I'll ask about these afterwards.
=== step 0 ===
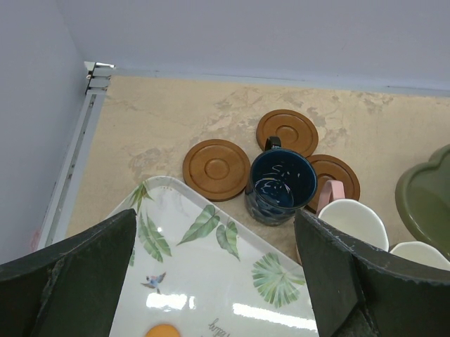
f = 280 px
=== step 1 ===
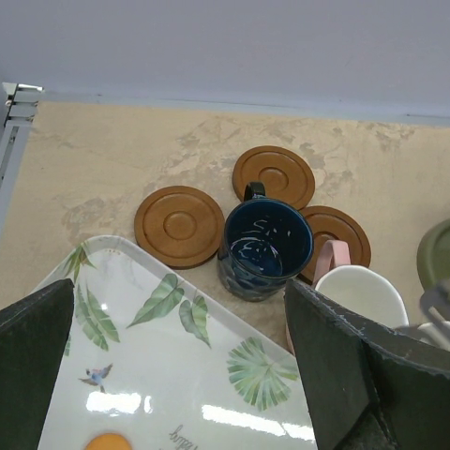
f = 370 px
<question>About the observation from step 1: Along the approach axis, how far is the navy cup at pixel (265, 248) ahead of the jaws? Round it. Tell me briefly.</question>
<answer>About 18 cm along the axis.</answer>
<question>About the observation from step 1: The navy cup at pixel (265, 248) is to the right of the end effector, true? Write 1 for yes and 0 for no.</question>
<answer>1</answer>
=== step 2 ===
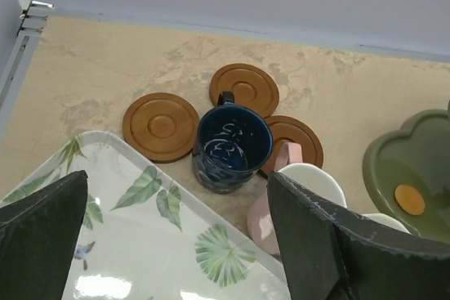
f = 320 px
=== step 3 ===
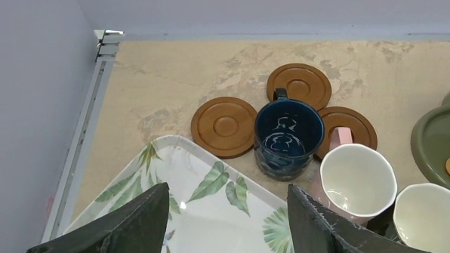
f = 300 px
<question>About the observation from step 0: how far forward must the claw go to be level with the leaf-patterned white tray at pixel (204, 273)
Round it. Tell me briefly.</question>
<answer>Looks like 6 cm.</answer>
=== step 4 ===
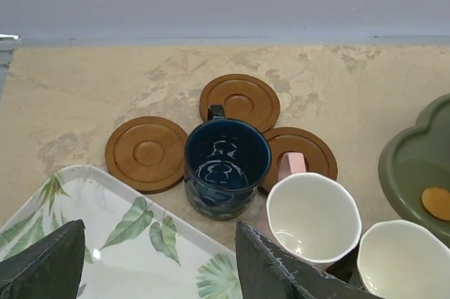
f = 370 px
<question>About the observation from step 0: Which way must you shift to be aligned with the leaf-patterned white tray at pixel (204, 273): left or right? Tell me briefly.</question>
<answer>Left, as far as I can tell.</answer>
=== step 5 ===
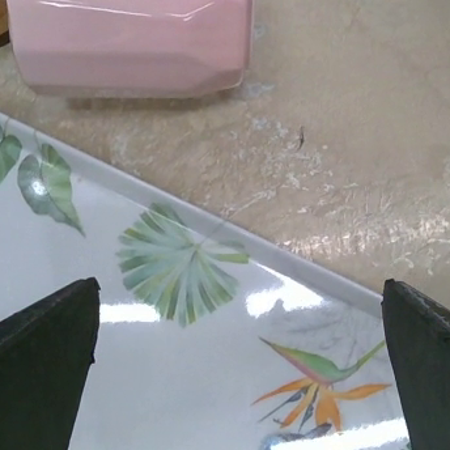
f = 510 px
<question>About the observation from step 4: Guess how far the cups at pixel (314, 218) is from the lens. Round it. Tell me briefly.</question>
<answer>About 35 cm.</answer>
